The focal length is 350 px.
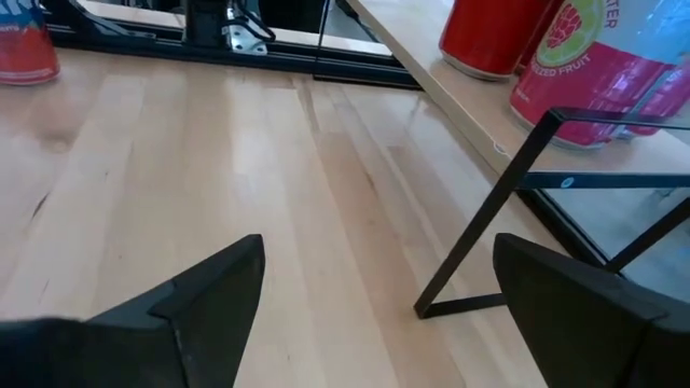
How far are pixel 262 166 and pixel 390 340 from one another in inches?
8.14

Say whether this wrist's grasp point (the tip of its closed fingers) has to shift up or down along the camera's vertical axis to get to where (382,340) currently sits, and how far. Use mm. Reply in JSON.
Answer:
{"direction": "down", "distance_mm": 86}

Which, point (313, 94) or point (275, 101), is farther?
point (313, 94)

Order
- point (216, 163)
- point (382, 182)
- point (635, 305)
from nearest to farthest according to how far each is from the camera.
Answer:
point (635, 305), point (216, 163), point (382, 182)

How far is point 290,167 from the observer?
368 mm

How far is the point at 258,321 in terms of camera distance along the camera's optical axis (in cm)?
23.8

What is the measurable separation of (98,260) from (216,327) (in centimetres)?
22.2

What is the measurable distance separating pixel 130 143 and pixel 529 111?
1.124ft

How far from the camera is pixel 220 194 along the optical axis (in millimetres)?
316

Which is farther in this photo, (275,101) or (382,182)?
(275,101)

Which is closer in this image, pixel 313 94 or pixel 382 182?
pixel 382 182

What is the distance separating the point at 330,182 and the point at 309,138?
0.079 m

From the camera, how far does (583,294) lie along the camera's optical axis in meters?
0.071

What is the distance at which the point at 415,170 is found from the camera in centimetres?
41.7

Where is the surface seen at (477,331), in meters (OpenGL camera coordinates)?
(0.103, -0.108, -0.272)

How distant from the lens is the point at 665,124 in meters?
0.181

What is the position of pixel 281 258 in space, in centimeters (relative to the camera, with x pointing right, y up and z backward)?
(-5.0, -5.2, -28.1)

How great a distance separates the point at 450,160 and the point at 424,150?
0.116ft

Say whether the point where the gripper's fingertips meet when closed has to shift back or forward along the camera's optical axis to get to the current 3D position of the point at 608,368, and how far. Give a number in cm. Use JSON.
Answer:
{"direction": "back", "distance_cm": 4.3}

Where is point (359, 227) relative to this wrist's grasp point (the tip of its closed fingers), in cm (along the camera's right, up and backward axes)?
(0.3, -1.4, -21.7)

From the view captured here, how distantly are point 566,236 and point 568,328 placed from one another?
348mm

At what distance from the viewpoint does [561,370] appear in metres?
0.079

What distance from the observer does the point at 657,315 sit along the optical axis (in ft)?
0.197

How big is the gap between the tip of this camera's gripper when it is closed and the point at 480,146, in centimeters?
12.5

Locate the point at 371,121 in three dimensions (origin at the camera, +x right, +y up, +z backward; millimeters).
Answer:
(36, 98, -482)

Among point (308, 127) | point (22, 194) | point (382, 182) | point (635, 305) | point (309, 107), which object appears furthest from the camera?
point (309, 107)

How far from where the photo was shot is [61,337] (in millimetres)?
40
